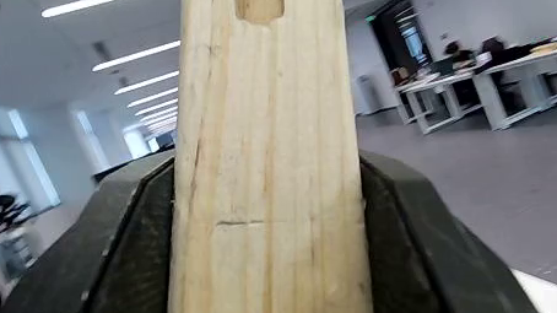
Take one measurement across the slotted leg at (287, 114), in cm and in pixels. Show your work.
Actual size ≈ 3.9 cm
Edges: (178, 114), (353, 114)
Apparent size = 353 - 178 = 175 px
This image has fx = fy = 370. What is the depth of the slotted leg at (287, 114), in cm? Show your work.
Distance = focal length × actual size / apparent size = 370 × 3.9 / 175 = 8.2 cm
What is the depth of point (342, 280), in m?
0.07
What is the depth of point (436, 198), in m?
0.07
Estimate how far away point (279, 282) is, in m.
0.07
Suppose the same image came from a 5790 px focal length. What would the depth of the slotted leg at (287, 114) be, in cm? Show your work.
Distance = focal length × actual size / apparent size = 5790 × 3.9 / 175 = 129.0 cm
